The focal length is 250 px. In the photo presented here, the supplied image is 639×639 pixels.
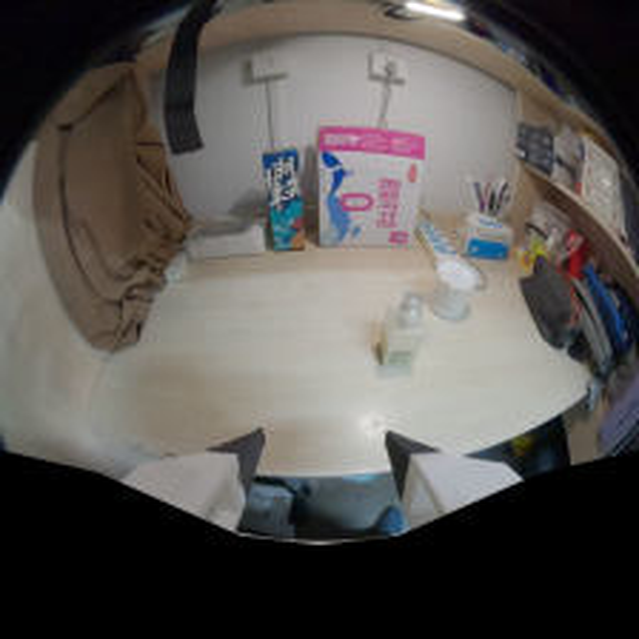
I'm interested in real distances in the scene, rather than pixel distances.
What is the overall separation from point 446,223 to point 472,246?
15.3cm

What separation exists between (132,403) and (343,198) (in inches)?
21.42

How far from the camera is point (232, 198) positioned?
619mm

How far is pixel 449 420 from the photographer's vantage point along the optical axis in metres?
0.272

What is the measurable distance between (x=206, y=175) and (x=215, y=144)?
0.099 metres

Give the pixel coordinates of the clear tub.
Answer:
(455, 289)

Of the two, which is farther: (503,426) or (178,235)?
(178,235)

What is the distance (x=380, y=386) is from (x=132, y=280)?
469 millimetres

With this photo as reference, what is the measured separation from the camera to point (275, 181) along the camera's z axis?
432mm

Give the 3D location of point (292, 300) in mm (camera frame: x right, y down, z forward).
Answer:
(-48, -36, 438)

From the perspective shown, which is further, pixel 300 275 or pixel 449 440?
pixel 300 275

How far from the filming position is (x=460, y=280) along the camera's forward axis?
0.352 m

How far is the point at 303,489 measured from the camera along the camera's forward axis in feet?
2.294

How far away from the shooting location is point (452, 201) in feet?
2.067

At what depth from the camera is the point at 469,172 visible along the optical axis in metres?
0.546

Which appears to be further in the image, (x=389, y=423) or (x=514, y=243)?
(x=514, y=243)

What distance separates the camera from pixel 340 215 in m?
0.499

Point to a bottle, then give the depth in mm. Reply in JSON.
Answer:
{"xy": [403, 338], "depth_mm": 290}

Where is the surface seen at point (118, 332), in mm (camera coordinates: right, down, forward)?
(-371, 20, 346)
